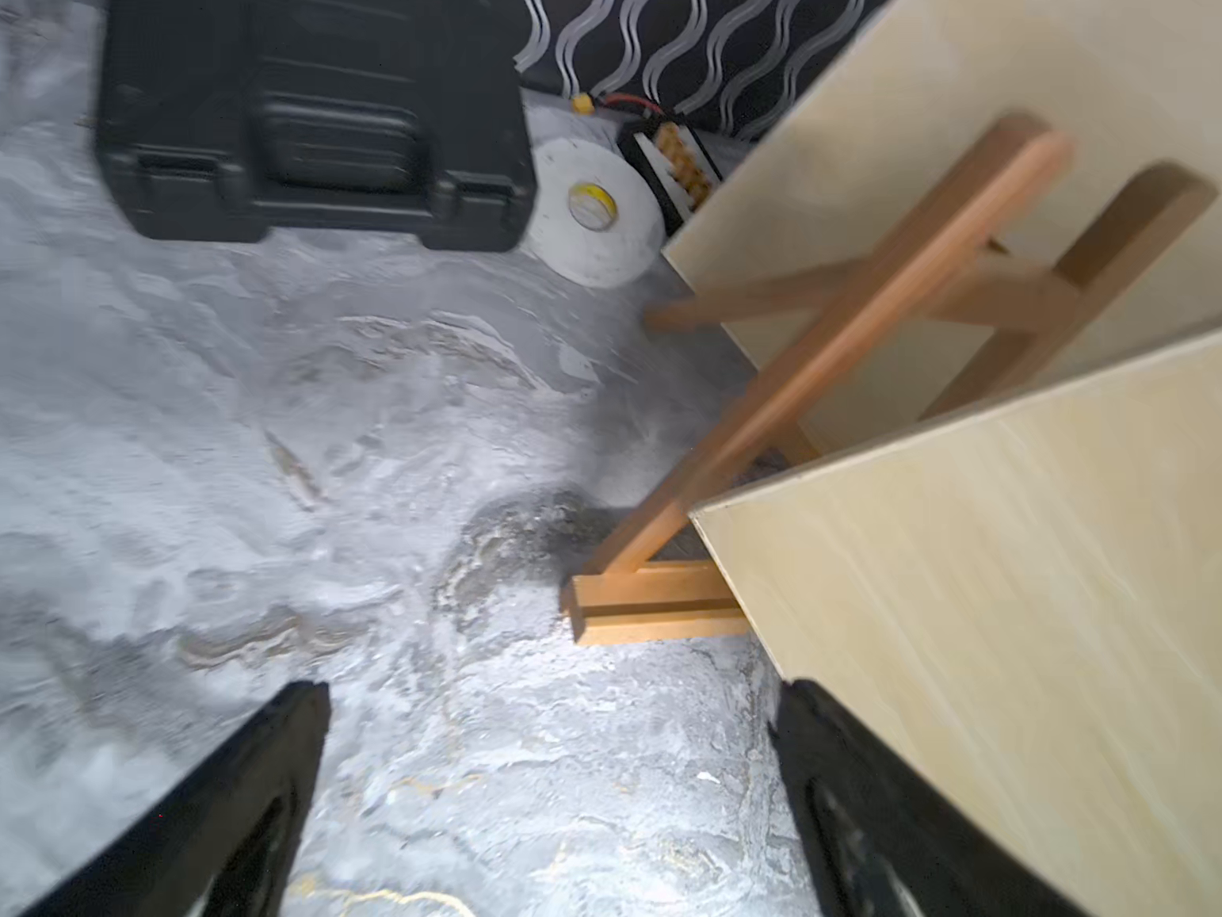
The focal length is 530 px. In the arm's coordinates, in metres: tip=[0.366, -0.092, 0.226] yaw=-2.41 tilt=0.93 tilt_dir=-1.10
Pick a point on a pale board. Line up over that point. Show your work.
Pale board: pixel (1046, 582)
Spot straight below the gripper: (424, 685)
Offset right in the picture ≈ 0.141 m
Offset up in the picture ≈ 0.027 m
Picture right, in the arm's axes = (cos(yaw), sin(yaw)) = (cos(-2.41), sin(-2.41)) = (-0.744, -0.668)
Picture up, in the arm's axes = (-sin(yaw), cos(yaw)) = (0.668, -0.744)
Move = offset right · picture right + offset up · picture up = 0.141 · (-0.744, -0.668) + 0.027 · (0.668, -0.744) = (-0.087, -0.114) m
Target = tip + move = (0.366, -0.092) + (-0.087, -0.114) = (0.279, -0.206) m
Length of the move = √((-0.087)² + (-0.114)²) = 0.143 m
Lined up before the move (within 0.02 m)? 0.143 ≥ 0.02, so no
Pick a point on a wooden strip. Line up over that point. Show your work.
Wooden strip: pixel (1014, 162)
Spot straight below the gripper: (424, 685)
Offset right in the picture ≈ 0.111 m
Offset up in the picture ≈ 0.121 m
Picture right, in the arm's axes = (cos(yaw), sin(yaw)) = (cos(-2.41), sin(-2.41)) = (-0.744, -0.668)
Picture up, in the arm's axes = (-sin(yaw), cos(yaw)) = (0.668, -0.744)
Move = offset right · picture right + offset up · picture up = 0.111 · (-0.744, -0.668) + 0.121 · (0.668, -0.744) = (-0.002, -0.164) m
Target = tip + move = (0.366, -0.092) + (-0.002, -0.164) = (0.364, -0.256) m
Length of the move = √((-0.002)² + (-0.164)²) = 0.164 m
Lined up before the move (within 0.02 m)? 0.164 ≥ 0.02, so no
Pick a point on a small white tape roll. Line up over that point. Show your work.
Small white tape roll: pixel (597, 221)
Spot straight below the gripper: (424, 685)
Offset right in the picture ≈ 0.098 m
Offset up in the picture ≈ 0.301 m
Picture right, in the arm's axes = (cos(yaw), sin(yaw)) = (cos(-2.41), sin(-2.41)) = (-0.744, -0.668)
Picture up, in the arm's axes = (-sin(yaw), cos(yaw)) = (0.668, -0.744)
Move = offset right · picture right + offset up · picture up = 0.098 · (-0.744, -0.668) + 0.301 · (0.668, -0.744) = (0.128, -0.289) m
Target = tip + move = (0.366, -0.092) + (0.128, -0.289) = (0.494, -0.381) m
Length of the move = √(0.128² + (-0.289)²) = 0.316 m
Lined up before the move (within 0.02 m)? 0.316 ≥ 0.02, so no
